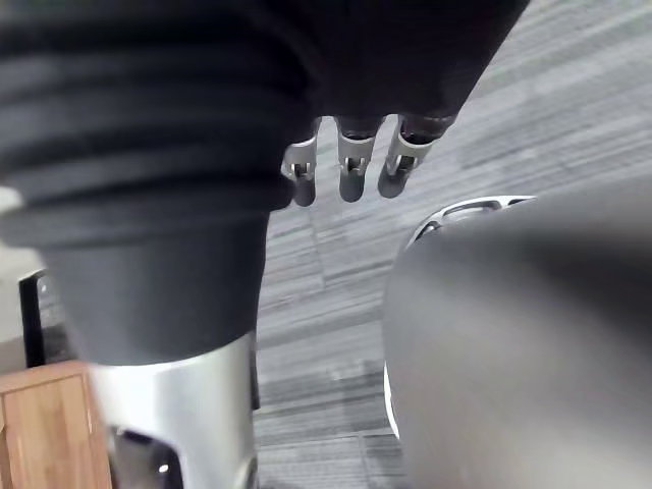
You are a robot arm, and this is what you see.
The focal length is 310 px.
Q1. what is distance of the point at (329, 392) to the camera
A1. 64.4 cm

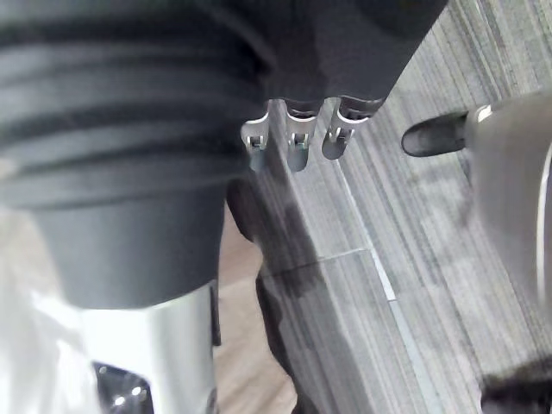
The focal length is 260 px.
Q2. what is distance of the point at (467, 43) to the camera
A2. 45.1 cm

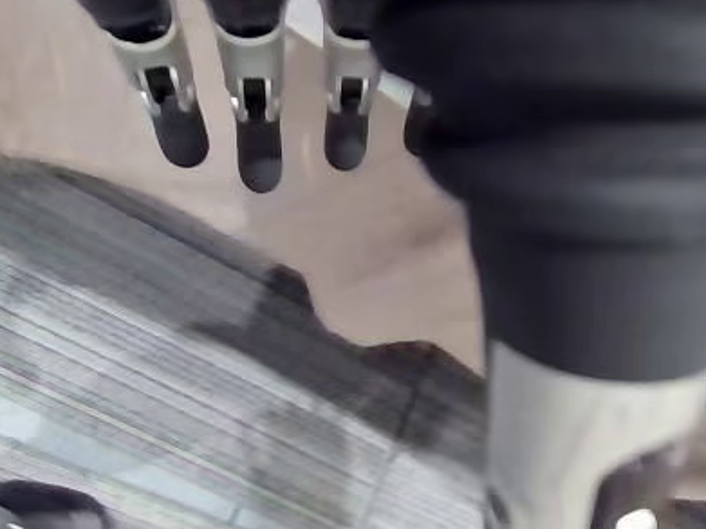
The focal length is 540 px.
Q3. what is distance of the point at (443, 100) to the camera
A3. 6.1 cm

